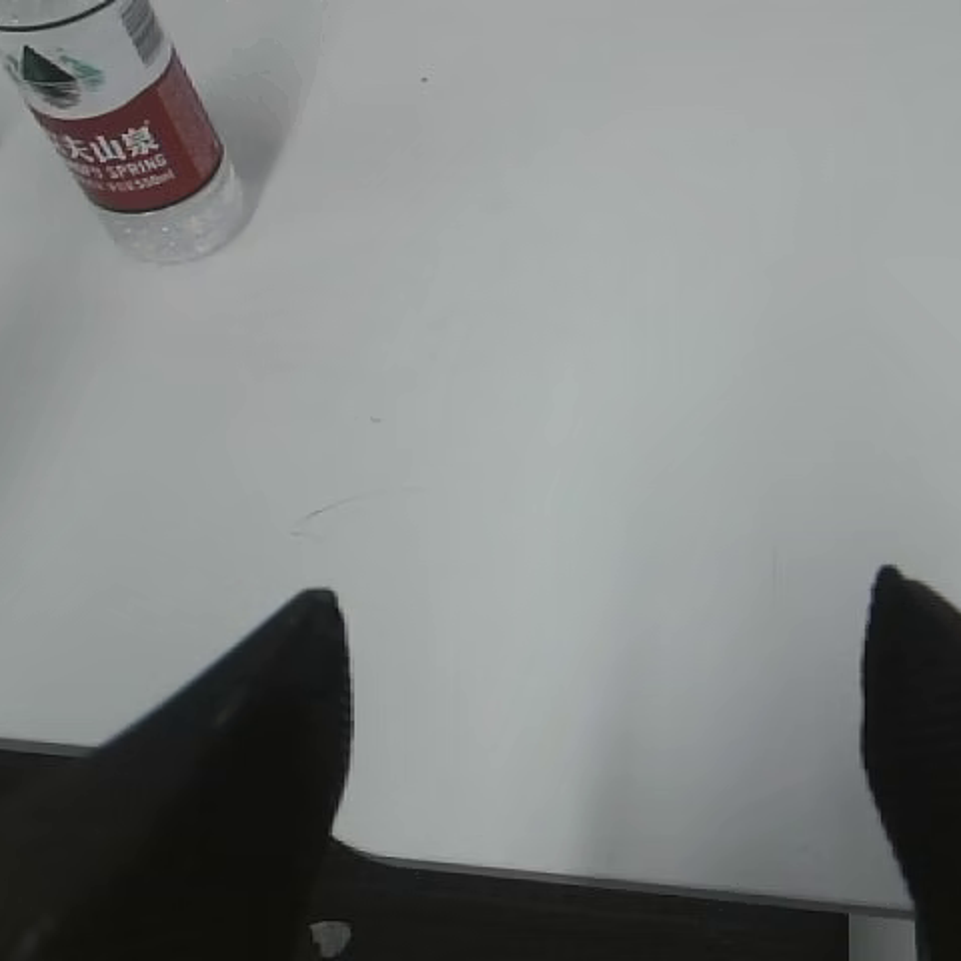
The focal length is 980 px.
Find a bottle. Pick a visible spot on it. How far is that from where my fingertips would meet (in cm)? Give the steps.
Where the fingertips would meet: at (605, 650), depth: about 12.1 cm
Bottle: at (101, 79), depth: about 38.4 cm
Ahead = object depth - fingertip depth = 38.4 - 12.1 = 26.3 cm
Right of the fingertips: about -19.8 cm
Down from the fingertips: about -16.7 cm
Total distance = sqrt(ahead^2 + right^2 + down^2) = sqrt(26.3^2 + (-19.8)^2 + (-16.7)^2) = 36.9 cm
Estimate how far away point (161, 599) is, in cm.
36.7
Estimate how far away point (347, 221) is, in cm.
47.5
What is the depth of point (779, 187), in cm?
46.9
